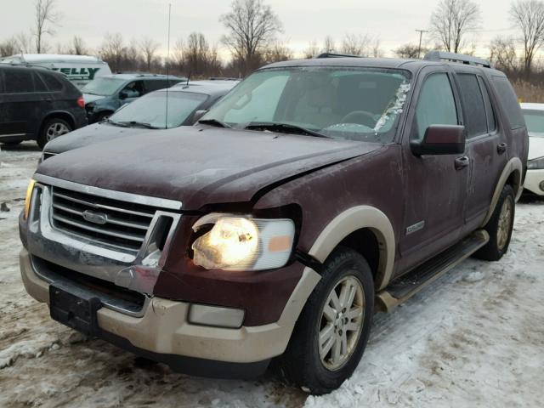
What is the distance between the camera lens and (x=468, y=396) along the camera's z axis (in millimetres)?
2951

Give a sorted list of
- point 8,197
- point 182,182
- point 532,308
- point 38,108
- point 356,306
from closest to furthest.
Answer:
point 182,182, point 356,306, point 532,308, point 8,197, point 38,108

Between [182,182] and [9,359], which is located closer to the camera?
[182,182]

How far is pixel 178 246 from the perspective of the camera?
2.33 metres

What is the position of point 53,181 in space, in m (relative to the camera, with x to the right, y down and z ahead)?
(-1.15, -0.12, 2.86)

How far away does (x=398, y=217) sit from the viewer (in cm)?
322

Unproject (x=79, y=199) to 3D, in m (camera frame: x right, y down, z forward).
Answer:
(-0.96, -0.02, 2.71)

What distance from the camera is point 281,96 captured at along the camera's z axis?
13.1 ft

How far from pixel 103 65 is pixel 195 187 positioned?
19676 millimetres

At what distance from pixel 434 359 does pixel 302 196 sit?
5.08 ft

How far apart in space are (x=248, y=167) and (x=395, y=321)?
1.87 meters

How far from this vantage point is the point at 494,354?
3449 millimetres

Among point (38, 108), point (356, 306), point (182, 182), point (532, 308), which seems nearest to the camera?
point (182, 182)

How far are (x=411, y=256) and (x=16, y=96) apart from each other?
1005 cm

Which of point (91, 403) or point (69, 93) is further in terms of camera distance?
point (69, 93)

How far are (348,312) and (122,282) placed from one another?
1208 mm

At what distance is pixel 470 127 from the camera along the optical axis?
4.30 m

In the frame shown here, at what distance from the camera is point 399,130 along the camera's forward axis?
3.38 metres

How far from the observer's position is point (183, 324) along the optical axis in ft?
7.70

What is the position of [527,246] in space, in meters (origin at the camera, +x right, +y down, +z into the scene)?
(2.80, 0.47, 5.96)

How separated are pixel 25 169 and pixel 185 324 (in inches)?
328

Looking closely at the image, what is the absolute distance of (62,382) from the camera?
2.91 metres

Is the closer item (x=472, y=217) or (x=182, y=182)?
(x=182, y=182)
